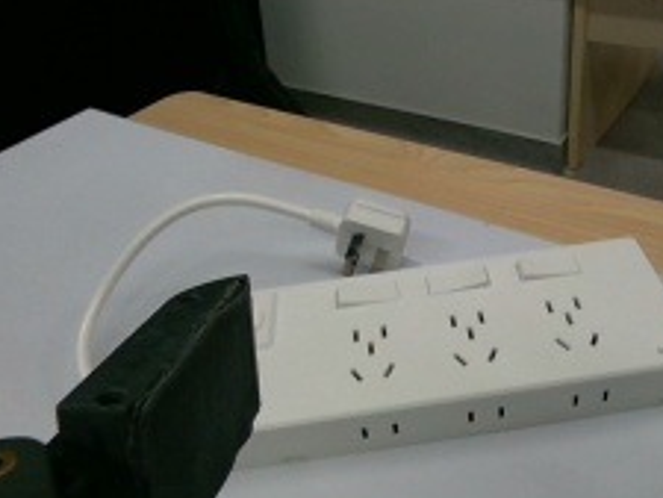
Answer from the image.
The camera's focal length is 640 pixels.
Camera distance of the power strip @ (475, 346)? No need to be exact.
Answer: It's about 27 cm away.
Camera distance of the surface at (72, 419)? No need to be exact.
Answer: It's about 7 cm away.
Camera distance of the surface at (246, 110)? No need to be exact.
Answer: It's about 62 cm away.
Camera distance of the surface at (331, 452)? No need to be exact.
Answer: It's about 26 cm away.
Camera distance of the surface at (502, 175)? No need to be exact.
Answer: It's about 45 cm away.
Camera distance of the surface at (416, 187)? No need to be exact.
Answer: It's about 46 cm away.
